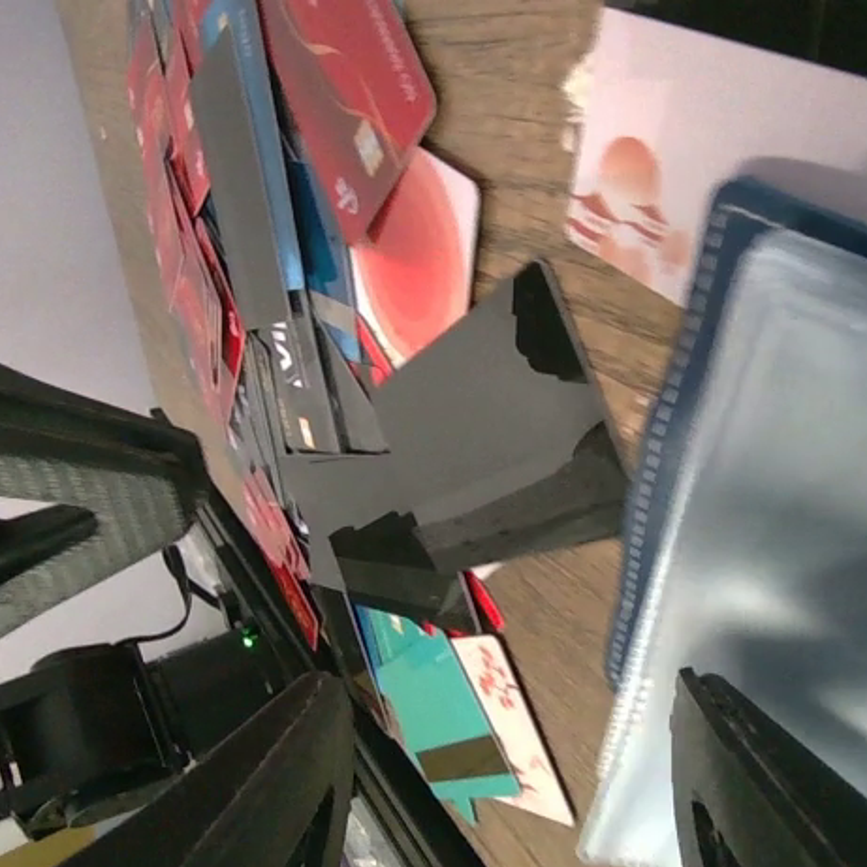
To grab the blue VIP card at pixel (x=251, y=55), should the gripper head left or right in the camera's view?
Left.
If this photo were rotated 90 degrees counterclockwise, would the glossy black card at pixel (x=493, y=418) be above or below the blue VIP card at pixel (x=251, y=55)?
Above.
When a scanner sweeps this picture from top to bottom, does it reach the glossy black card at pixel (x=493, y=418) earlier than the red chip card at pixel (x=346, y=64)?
No.
